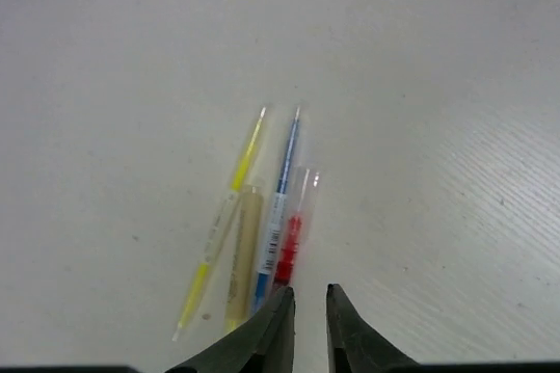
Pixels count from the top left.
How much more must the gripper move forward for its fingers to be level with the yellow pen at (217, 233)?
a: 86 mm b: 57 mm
a
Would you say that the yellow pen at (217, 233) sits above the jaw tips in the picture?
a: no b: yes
b
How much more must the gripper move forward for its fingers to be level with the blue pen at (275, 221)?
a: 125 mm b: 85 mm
b
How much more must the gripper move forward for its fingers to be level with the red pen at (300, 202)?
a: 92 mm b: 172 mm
a
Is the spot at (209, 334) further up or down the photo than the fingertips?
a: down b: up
a
